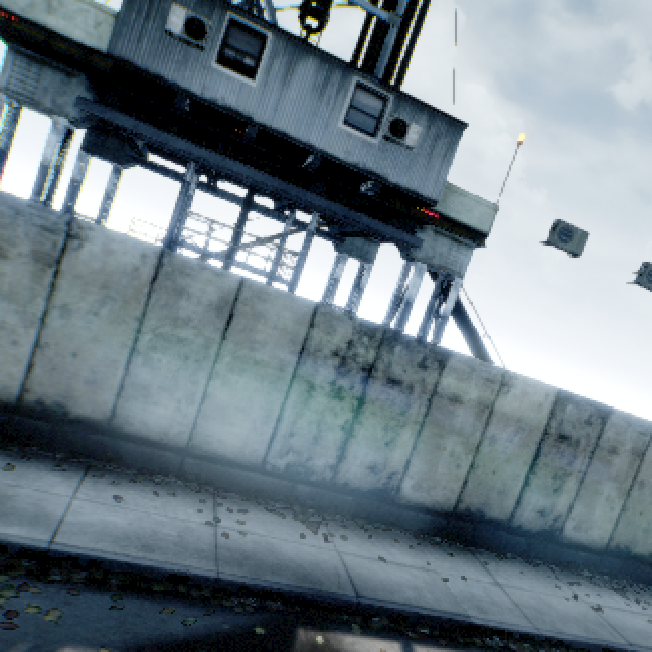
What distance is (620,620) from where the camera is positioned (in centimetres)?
1024

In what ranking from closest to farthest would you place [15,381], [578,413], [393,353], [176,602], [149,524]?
[176,602] < [149,524] < [15,381] < [393,353] < [578,413]

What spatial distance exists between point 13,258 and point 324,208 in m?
7.18

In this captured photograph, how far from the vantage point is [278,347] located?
35.1 ft

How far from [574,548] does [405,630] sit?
566 cm

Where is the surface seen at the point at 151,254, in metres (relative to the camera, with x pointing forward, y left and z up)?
(10.20, 2.48, 0.99)

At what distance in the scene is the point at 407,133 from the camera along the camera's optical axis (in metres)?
13.8

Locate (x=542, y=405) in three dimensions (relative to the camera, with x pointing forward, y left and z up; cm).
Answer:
(1166, -412, -152)

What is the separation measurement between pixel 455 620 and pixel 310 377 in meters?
4.48

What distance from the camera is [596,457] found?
39.4 feet

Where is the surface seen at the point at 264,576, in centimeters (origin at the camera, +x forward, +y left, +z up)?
(820, 76, -324)

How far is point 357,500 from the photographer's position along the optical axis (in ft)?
36.8

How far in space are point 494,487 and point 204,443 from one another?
534 centimetres

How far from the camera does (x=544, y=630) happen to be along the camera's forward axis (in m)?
8.95

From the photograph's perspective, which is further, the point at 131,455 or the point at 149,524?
the point at 131,455

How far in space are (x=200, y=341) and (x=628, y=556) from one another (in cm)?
971

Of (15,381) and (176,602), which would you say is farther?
(15,381)

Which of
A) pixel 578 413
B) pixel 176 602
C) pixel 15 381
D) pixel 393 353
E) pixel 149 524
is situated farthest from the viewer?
pixel 578 413

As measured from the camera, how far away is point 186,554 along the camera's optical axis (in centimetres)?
822

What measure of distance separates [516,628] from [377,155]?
32.1 ft

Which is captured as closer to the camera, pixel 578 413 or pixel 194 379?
pixel 194 379

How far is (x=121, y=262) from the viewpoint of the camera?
400 inches

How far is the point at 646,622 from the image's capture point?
1051cm
